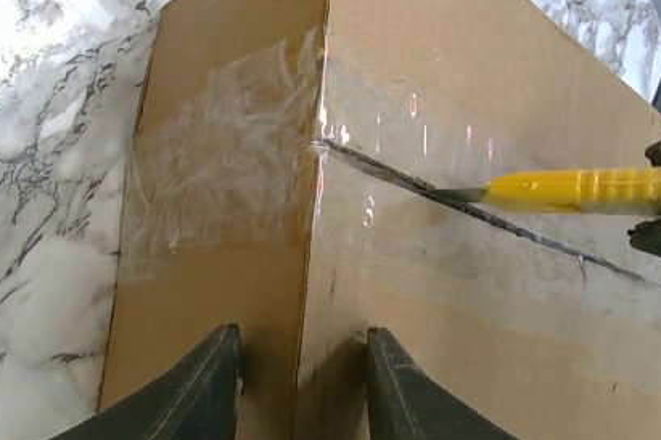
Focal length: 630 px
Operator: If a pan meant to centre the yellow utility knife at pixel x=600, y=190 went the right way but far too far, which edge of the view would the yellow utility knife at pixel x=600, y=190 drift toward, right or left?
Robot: left
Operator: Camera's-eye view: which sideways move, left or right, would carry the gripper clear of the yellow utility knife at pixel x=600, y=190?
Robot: left
